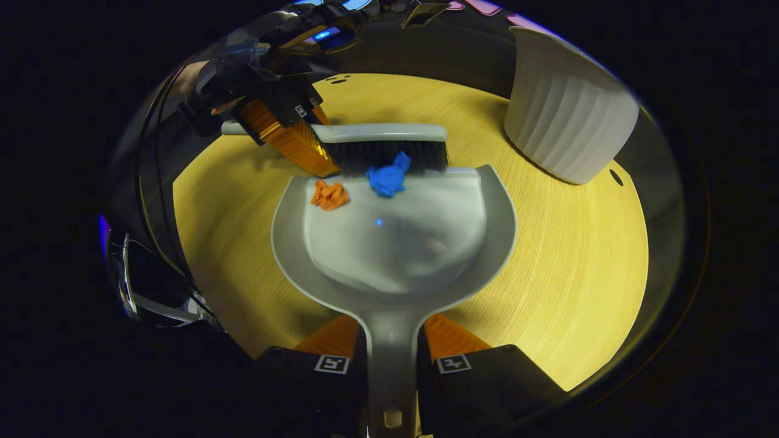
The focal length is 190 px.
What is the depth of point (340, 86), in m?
0.451
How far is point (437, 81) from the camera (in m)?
0.404
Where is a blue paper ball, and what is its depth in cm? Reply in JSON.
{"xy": [387, 177], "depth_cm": 17.7}
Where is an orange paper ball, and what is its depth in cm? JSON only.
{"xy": [329, 194], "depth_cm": 19.1}
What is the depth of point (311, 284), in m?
0.136
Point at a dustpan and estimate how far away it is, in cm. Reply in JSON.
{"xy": [395, 243], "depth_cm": 17.2}
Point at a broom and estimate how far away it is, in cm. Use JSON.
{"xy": [380, 146], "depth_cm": 17.1}
